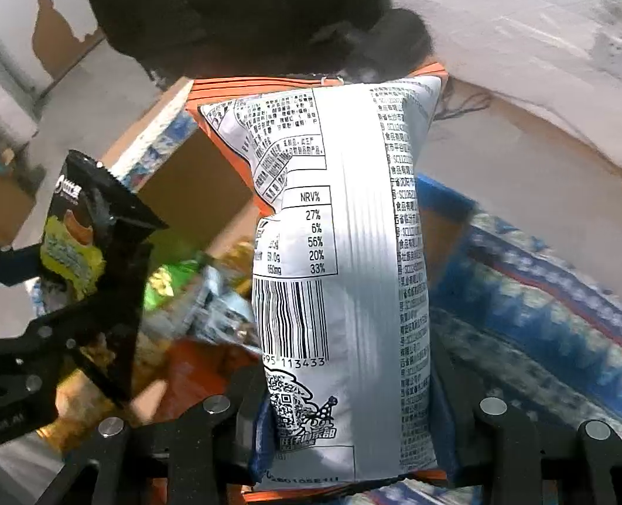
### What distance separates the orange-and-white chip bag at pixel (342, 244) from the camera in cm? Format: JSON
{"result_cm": 8.6}

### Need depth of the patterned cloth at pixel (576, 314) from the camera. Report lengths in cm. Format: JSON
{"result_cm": 22.3}

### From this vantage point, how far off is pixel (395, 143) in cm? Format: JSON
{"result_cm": 9.1}

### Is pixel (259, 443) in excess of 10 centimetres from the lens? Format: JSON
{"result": false}

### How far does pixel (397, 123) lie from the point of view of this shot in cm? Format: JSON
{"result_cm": 9.3}

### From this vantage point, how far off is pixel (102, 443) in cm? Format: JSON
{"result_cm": 6.3}

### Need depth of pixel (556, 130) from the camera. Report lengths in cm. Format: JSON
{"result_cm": 69.5}

